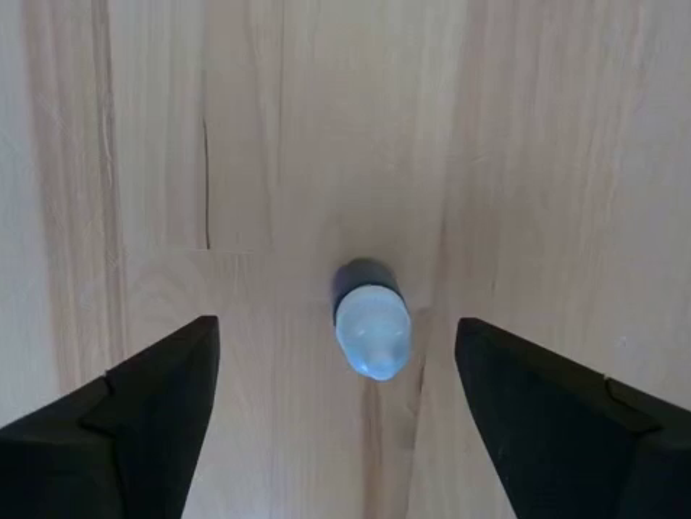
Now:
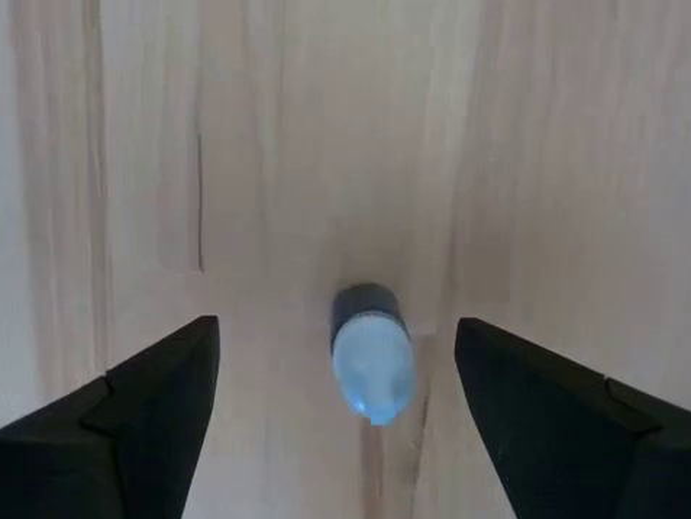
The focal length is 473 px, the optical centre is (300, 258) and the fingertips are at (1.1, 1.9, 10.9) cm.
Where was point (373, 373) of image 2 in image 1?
[373, 339]
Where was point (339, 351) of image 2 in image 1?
[341, 320]
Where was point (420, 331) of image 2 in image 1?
[417, 303]
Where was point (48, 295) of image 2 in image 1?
[63, 279]
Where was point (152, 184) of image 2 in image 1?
[161, 170]
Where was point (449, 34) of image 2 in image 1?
[439, 35]
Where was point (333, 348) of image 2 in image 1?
[335, 318]
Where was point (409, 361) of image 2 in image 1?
[406, 330]
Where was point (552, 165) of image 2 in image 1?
[537, 155]
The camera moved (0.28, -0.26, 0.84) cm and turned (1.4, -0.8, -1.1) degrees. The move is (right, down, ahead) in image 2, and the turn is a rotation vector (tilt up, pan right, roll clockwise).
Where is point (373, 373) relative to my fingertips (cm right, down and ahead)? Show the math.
In image 1: (373, 339)
Lens distortion: small
Without the rotation = (373, 339) rotated by (-1.4, 0.8, 1.1) degrees = (378, 353)
Disparity in y = 353 - 373 = -20 px
Pixels from centre = 353 - 258 = 95 px
Depth = (focal length * move down - pixels from centre * move ahead) / disparity = (473 * (-0.26) - 95 * 0.84) / (-20) = (-122.98 - 79.8) / (-20) = -202.78 / (-20) = 10.1 cm
Right of the camera = (x - centre x) * depth / focal length = (373 - 300) * 10.1 / 473 = 1.6 cm
Down from the camera = (y - centre y) * depth / focal length = (373 - 258) * 10.1 / 473 = 2.5 cm
From the fingertips = (right, down, depth) - fingertips = (1.6, 2.5, 10.1) - (1.1, 1.9, 10.9) = (0.5, 0.6, -0.8) cm
Between the fingers? yes
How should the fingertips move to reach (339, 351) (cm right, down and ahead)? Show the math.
In image 1: (341, 320)
Lens distortion: small
Without the rotation = (341, 320) rotated by (-1.4, 0.8, 1.1) degrees = (347, 333)
Disparity in y = 333 - 351 = -18 px
Pixels from centre = 333 - 258 = 75 px
Depth = (focal length * move down - pixels from centre * move ahead) / disparity = (473 * (-0.26) - 75 * 0.84) / (-18) = (-122.98 - 63) / (-18) = -185.98 / (-18) = 10.3 cm
Right of the camera = (x - centre x) * depth / focal length = (339 - 300) * 10.3 / 473 = 0.8 cm
Down from the camera = (y - centre y) * depth / focal length = (351 - 258) * 10.3 / 473 = 2.0 cm
From the fingertips = (right, down, depth) - fingertips = (0.8, 2.0, 10.3) - (1.1, 1.9, 10.9) = (-0.3, 0.1, -0.6) cm
Between the fingers? yes
